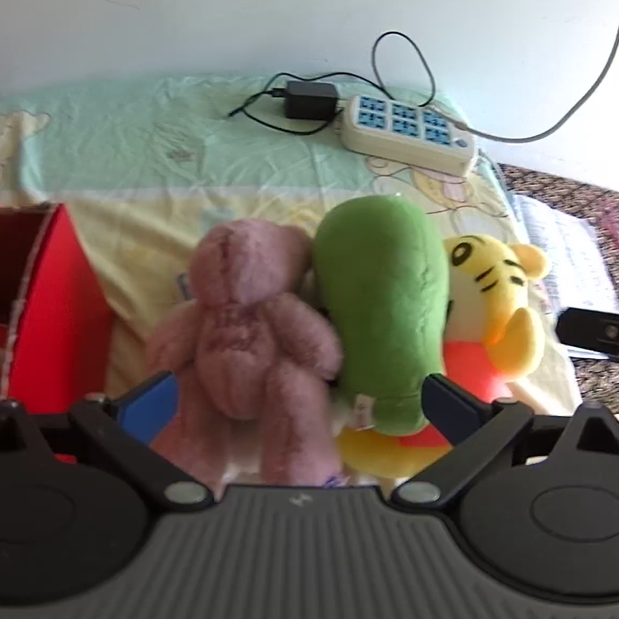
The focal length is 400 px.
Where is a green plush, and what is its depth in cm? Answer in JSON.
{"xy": [383, 299], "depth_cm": 19.4}
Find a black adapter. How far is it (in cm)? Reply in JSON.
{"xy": [311, 99], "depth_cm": 46.5}
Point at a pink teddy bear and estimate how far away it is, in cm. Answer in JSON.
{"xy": [244, 331], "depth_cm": 19.8}
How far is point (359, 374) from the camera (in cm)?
19.9
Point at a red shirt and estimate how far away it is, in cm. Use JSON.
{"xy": [475, 368], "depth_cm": 22.9}
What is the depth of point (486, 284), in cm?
24.4
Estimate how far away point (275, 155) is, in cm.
43.8
